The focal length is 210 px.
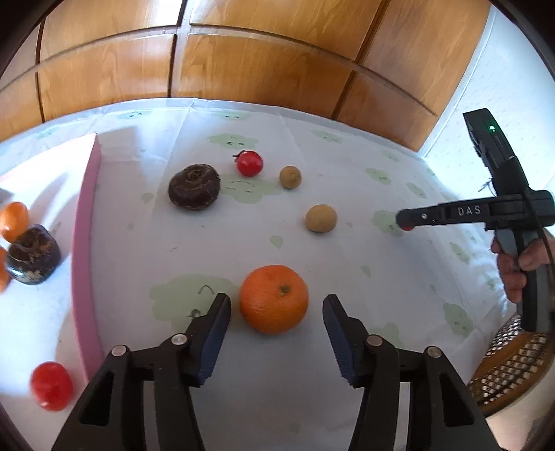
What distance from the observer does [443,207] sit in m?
0.13

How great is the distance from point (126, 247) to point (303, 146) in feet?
0.88

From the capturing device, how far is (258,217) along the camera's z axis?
0.18 m

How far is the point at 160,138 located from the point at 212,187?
0.14 metres

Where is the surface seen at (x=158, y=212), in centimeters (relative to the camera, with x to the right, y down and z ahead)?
(-9.4, -2.4, 15.1)

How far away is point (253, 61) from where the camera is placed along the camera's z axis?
311 mm

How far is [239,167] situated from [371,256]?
0.16 metres

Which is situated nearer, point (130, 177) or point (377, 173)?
point (130, 177)

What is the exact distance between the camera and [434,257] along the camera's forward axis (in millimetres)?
227

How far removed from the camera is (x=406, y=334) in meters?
0.14

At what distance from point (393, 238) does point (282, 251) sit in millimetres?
142

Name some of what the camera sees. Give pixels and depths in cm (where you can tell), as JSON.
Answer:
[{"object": "wicker chair", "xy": [510, 368]}, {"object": "orange", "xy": [274, 299], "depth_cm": 10.3}, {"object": "dark fruit", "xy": [33, 255]}, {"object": "red tomato", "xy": [51, 386]}, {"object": "wooden wall", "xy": [208, 59]}, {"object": "pink tray", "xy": [85, 243]}]

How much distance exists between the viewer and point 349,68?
13.50 inches

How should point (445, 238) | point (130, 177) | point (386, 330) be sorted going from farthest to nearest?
point (445, 238) → point (130, 177) → point (386, 330)

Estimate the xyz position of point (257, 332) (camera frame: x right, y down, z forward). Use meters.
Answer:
(-0.011, 0.054, 0.119)

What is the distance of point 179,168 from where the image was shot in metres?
0.19

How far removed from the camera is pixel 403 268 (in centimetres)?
19.3

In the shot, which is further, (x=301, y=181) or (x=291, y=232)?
(x=301, y=181)
